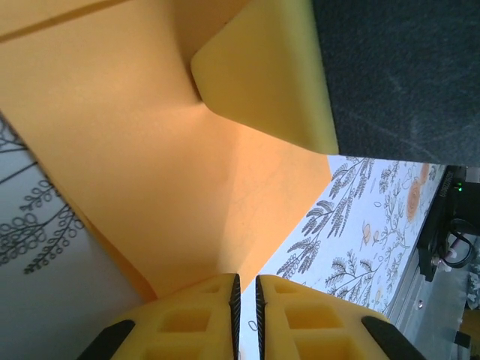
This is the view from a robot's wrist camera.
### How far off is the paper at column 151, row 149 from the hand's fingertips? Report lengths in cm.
Approximately 5.3 cm.

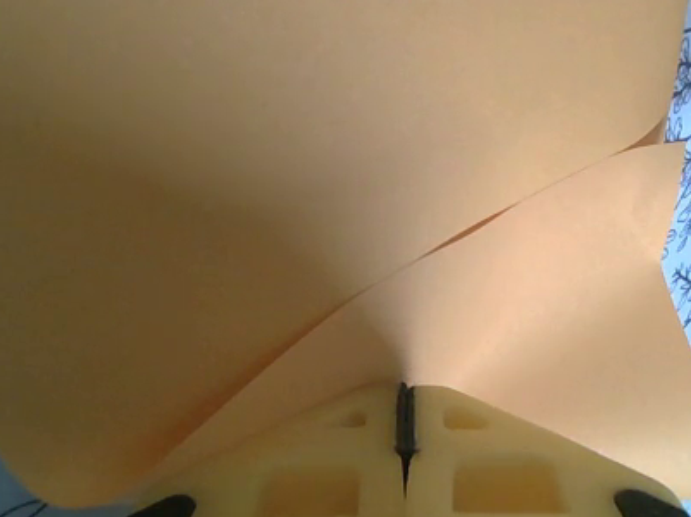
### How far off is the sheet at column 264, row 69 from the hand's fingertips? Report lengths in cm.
Approximately 5.5 cm.

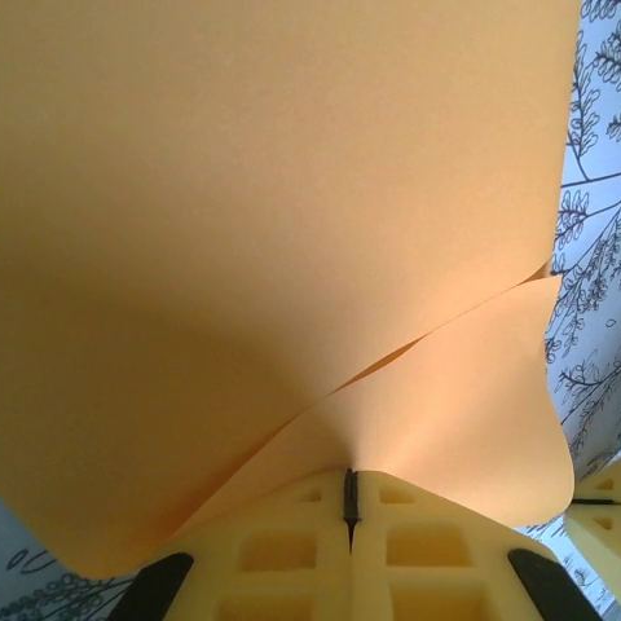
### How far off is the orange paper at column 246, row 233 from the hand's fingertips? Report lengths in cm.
Approximately 5.5 cm.

